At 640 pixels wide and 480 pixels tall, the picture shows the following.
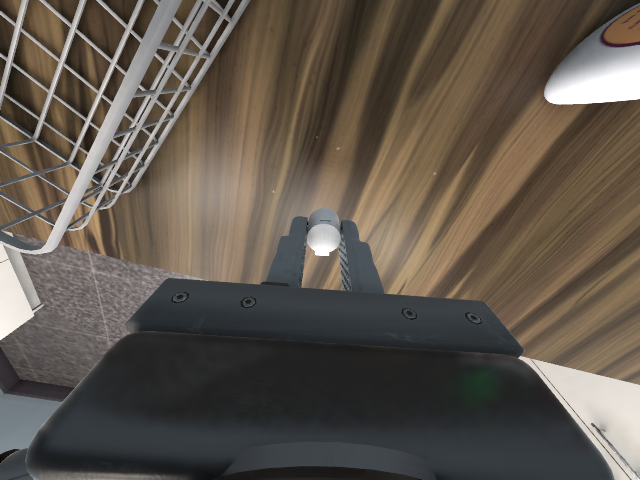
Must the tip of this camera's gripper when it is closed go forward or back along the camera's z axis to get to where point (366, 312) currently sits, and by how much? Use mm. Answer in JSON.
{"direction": "back", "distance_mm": 93}

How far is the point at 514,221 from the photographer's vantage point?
0.239 metres

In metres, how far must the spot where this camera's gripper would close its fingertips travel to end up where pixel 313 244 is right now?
0.019

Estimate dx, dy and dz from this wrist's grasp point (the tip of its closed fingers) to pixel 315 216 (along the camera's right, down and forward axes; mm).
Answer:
(-6, -9, -10)

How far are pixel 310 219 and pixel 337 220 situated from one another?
19 millimetres

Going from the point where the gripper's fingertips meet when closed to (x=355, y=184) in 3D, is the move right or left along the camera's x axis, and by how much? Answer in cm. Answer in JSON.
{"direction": "right", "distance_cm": 3.2}

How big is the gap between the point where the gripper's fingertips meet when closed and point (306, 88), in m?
0.117

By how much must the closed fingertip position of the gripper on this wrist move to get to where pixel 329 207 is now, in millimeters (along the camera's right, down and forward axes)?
(7, -27, 70)

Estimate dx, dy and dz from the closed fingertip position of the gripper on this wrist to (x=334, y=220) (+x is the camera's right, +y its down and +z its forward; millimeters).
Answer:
(7, -6, -14)

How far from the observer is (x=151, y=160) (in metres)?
0.209

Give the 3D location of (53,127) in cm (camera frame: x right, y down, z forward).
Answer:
(-23.0, -9.7, 19.5)

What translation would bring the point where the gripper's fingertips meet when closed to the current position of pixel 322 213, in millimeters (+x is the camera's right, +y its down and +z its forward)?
(-1, -11, -10)

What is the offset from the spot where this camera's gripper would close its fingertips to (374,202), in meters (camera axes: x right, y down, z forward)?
(0.053, -0.031, 0.066)

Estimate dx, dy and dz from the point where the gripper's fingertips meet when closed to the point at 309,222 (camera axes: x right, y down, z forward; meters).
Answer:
(-0.010, -0.005, -0.009)

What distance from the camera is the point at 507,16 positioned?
0.523 feet

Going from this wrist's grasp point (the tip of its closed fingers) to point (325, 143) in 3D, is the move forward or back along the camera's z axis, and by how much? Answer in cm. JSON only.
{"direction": "forward", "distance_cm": 3.9}

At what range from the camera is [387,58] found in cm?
17.2

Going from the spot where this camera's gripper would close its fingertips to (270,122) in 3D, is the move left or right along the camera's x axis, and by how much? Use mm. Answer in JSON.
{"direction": "left", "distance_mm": 45}

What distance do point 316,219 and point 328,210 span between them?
1.6cm
